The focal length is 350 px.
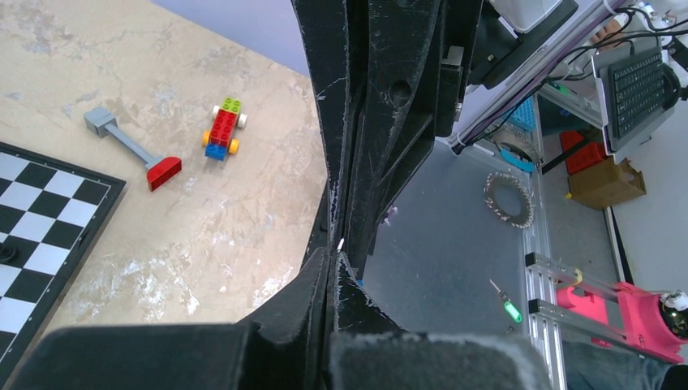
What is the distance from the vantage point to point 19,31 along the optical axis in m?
0.60

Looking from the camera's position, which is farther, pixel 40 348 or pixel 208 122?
pixel 208 122

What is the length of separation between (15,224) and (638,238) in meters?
3.02

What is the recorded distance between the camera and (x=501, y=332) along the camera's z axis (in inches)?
27.91

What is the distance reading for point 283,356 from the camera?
0.148 feet

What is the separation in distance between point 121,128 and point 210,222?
227 mm

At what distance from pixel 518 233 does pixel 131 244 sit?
821mm

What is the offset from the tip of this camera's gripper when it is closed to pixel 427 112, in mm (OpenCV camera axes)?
(45, -64, 14)

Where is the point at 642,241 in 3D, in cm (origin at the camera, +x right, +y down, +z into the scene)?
(193.7, 28.7, 227.4)

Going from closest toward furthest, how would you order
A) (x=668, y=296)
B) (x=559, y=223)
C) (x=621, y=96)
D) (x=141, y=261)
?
(x=141, y=261) < (x=621, y=96) < (x=668, y=296) < (x=559, y=223)

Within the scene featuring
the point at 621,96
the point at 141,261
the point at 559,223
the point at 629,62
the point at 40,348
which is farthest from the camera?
the point at 559,223

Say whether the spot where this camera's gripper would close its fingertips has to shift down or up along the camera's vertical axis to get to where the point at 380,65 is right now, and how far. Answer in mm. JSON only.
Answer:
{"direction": "up", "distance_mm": 71}

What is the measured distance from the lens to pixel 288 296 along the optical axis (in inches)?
3.67

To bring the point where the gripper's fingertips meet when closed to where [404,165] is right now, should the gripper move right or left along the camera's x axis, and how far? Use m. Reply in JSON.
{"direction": "right", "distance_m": 0.036}

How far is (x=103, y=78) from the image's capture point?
0.62 m

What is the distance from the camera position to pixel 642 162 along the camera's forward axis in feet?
8.08

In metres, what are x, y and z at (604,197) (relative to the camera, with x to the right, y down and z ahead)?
(1.825, -0.002, 2.474)

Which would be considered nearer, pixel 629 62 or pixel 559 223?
pixel 629 62

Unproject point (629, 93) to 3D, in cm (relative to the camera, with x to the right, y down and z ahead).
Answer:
(50.8, -19.0, 62.5)

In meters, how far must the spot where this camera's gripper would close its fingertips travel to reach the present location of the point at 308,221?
0.51

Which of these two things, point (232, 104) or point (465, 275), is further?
point (465, 275)

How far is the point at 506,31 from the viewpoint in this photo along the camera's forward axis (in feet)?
1.35

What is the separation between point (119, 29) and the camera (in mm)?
684

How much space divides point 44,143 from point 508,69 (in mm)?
682

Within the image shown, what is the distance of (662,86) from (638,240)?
2.05 m

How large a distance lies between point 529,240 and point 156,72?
2.990 ft

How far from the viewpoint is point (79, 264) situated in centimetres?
47.6
